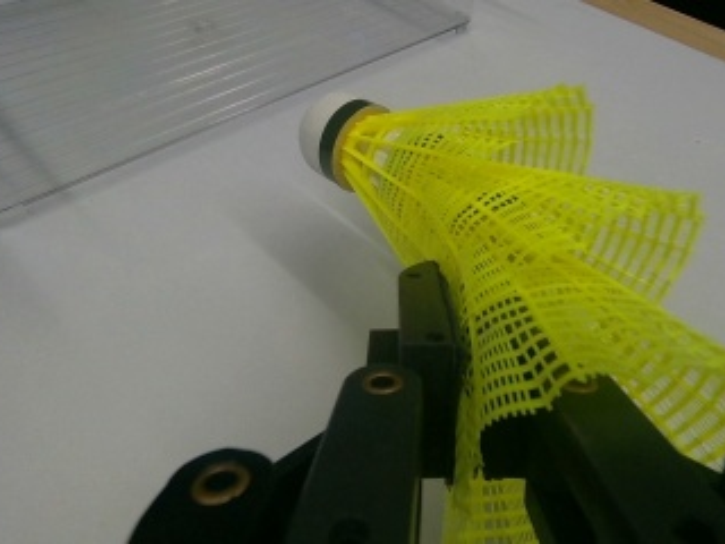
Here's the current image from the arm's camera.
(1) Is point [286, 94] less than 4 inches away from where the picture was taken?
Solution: no
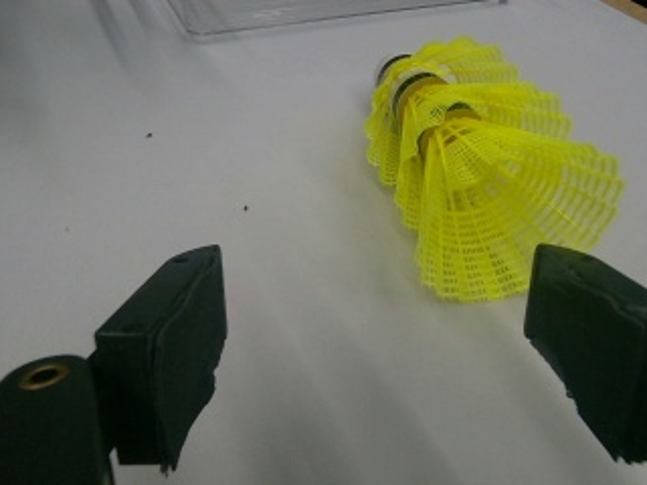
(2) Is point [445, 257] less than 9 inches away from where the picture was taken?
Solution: yes
